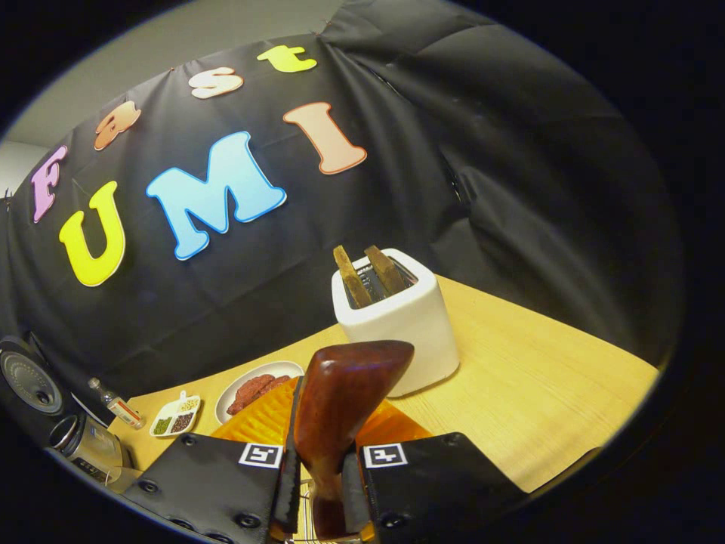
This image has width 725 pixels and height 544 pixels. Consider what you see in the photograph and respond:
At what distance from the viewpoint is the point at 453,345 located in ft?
0.909

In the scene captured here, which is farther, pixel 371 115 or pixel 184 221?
pixel 371 115

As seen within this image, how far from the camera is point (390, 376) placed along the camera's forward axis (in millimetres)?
62

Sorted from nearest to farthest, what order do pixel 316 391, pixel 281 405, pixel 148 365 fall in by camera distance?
pixel 316 391 < pixel 281 405 < pixel 148 365

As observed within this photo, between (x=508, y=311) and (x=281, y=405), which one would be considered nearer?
(x=281, y=405)

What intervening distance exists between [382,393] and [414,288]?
0.687 ft

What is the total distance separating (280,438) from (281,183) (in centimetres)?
65.0

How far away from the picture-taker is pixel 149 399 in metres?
0.429

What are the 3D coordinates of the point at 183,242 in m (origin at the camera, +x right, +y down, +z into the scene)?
(-0.467, -0.093, 0.503)

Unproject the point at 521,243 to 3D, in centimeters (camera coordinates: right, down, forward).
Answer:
(44.8, -9.0, 56.0)

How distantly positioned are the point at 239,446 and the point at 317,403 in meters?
0.038

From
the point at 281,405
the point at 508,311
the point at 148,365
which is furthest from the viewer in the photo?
the point at 148,365

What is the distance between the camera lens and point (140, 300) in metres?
0.459

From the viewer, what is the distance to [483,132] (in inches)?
19.33

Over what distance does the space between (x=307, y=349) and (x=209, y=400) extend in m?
0.286

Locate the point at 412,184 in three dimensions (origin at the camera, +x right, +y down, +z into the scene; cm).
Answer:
(16.5, -30.6, 69.7)

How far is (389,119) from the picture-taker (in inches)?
24.99

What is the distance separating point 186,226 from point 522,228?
91.1 centimetres

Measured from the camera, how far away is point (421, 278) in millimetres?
272

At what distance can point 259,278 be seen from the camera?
591 mm

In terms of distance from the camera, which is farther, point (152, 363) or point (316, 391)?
point (152, 363)

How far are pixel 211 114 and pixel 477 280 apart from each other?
1.056 m

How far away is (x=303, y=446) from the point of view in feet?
0.201
